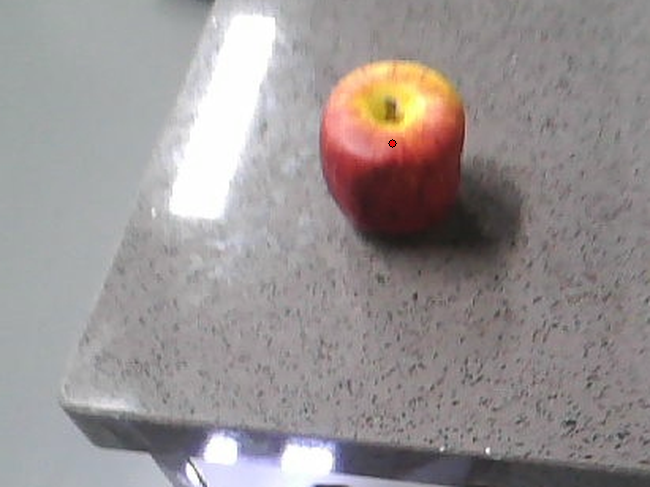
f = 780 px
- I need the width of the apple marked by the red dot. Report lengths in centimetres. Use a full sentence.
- The apple marked by the red dot is roughly 6.1 centimeters across.
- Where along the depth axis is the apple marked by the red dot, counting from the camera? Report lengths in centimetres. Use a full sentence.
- From the lens, the apple marked by the red dot is about 32.0 centimeters away.
